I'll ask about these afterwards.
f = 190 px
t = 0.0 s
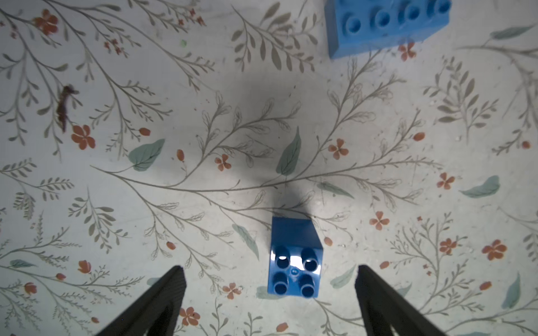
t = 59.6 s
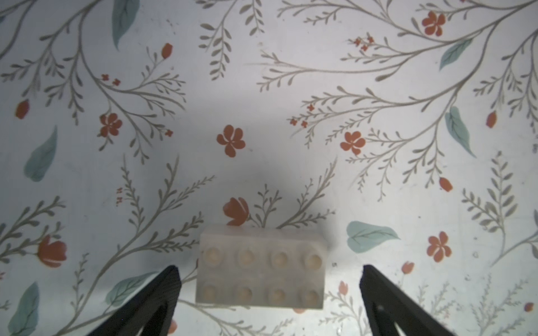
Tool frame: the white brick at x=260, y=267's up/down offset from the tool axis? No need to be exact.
You need 6 millimetres up.
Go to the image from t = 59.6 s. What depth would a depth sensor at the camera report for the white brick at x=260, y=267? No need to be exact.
The depth is 92 millimetres.
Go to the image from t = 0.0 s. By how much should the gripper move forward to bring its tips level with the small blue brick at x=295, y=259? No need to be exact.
Looks like 16 millimetres.
